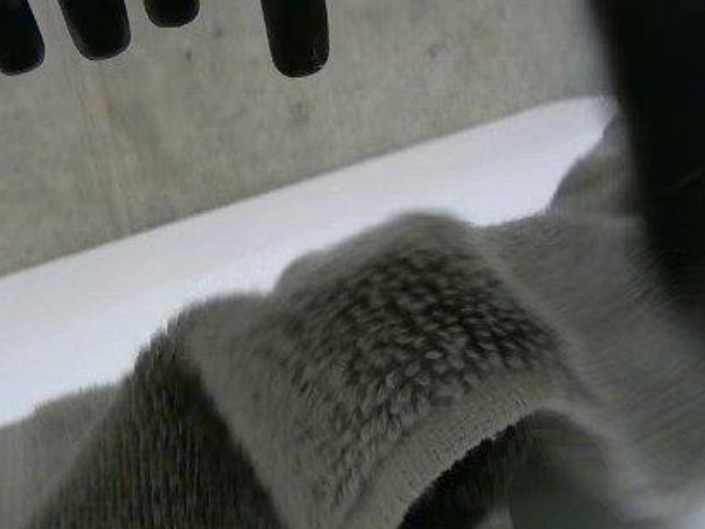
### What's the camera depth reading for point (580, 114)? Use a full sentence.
Point (580, 114) sits 87.8 centimetres from the camera.

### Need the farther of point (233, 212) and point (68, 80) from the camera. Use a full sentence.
As for point (233, 212) and point (68, 80), the farther away is point (233, 212).

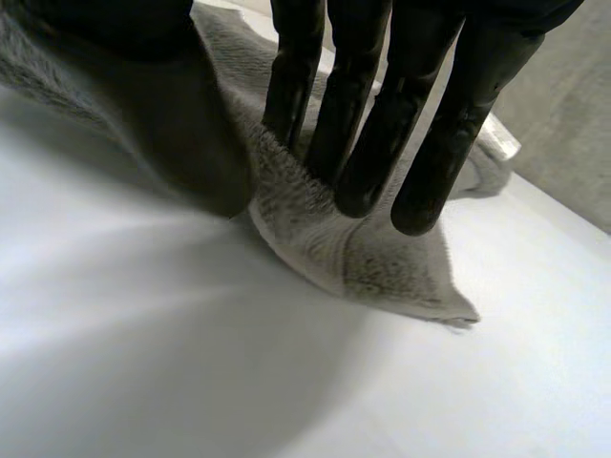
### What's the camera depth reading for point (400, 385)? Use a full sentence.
Point (400, 385) sits 12.8 centimetres from the camera.

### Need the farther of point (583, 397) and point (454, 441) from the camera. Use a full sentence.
As for point (583, 397) and point (454, 441), the farther away is point (583, 397).

